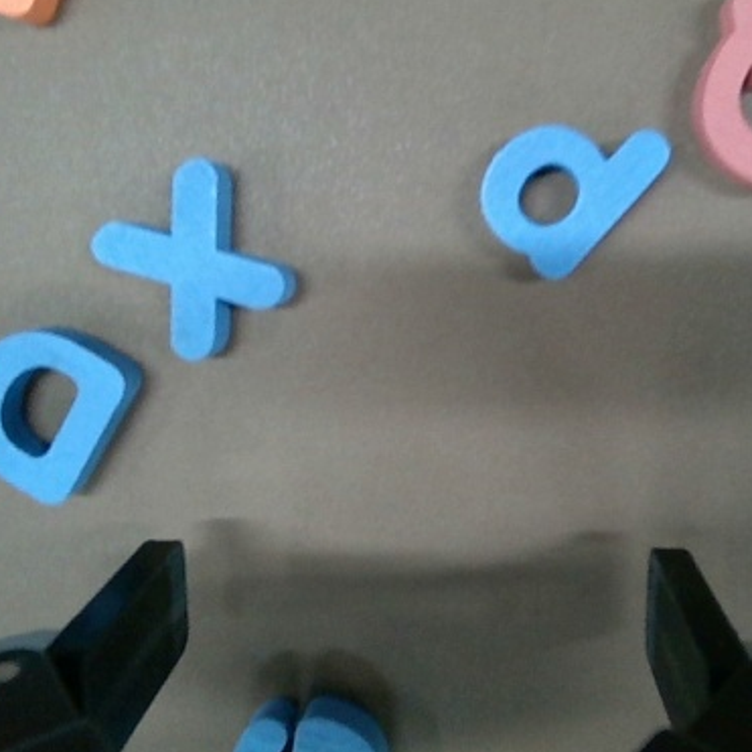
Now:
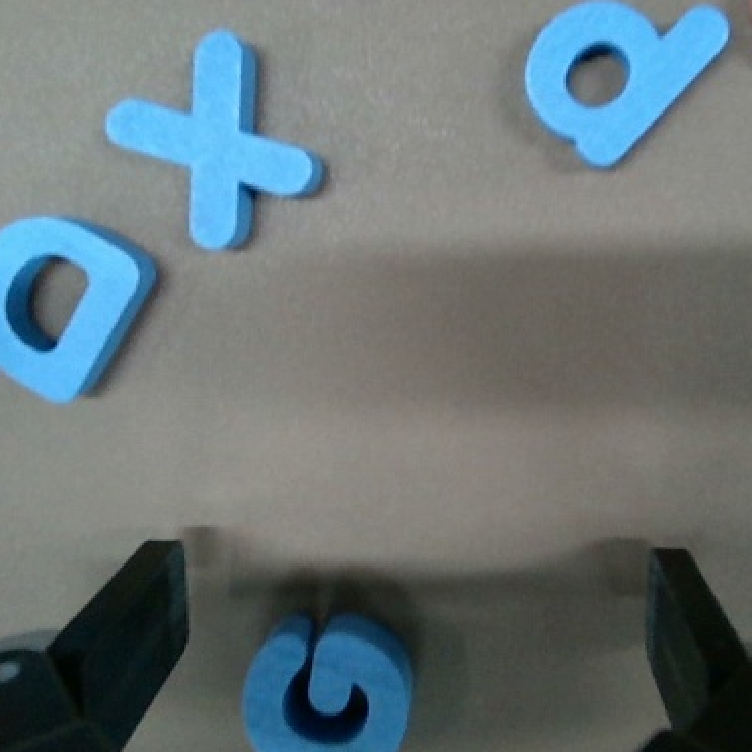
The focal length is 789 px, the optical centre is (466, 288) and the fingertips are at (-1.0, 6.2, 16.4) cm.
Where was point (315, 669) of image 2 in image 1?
[296, 750]
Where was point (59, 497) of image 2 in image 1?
[53, 590]
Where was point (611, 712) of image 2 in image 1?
out of view
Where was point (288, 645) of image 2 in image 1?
[270, 729]
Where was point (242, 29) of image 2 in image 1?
[218, 151]
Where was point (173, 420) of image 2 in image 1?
[159, 516]
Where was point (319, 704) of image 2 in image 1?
out of view
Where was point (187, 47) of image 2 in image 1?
[167, 171]
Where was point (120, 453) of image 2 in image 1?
[110, 546]
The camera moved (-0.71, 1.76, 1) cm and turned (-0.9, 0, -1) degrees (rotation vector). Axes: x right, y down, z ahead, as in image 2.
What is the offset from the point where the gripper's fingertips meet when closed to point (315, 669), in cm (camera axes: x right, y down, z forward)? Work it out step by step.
Match in image 1: (296, 750)
Lens distortion: small
With the camera's turn undone = (296, 750) rotated by (0.9, 0, 1) degrees = (290, 731)
Shift in y = 731 - 669 = 62 px
Pixels from centre = 731 - 288 = 443 px
Depth = (focal length · move down - pixels from centre · move ahead) / shift = (789 · 1.76 - 443 · 1) / 62 = (1388.64 - 443) / 62 = 945.64 / 62 = 15.3 cm
Right of the camera = (x - centre x) · depth / focal length = (315 - 466) · 15.3 / 789 = -2.9 cm
Down from the camera = (y - centre y) · depth / focal length = (669 - 288) · 15.3 / 789 = 7.4 cm
Offset = (right, down, depth) - fingertips = (-2.9, 7.4, 15.3) - (-1.0, 6.2, 16.4) = (-1.9, 1.2, -1.1) cm
Between the fingers? maybe
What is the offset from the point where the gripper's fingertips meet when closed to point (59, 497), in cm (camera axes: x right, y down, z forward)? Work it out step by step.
Match in image 1: (53, 590)
Lens distortion: small
With the camera's turn undone = (53, 590) rotated by (0.9, 0, 1) degrees = (50, 569)
Shift in y = 569 - 497 = 72 px
Pixels from centre = 569 - 288 = 281 px
Depth = (focal length · move down - pixels from centre · move ahead) / shift = (789 · 1.76 - 281 · 1) / 72 = (1388.64 - 281) / 72 = 1107.64 / 72 = 15.4 cm
Right of the camera = (x - centre x) · depth / focal length = (59 - 466) · 15.4 / 789 = -7.9 cm
Down from the camera = (y - centre y) · depth / focal length = (497 - 288) · 15.4 / 789 = 4.1 cm
Offset = (right, down, depth) - fingertips = (-7.9, 4.1, 15.4) - (-1.0, 6.2, 16.4) = (-6.9, -2.1, -1.0) cm
Between the fingers? no
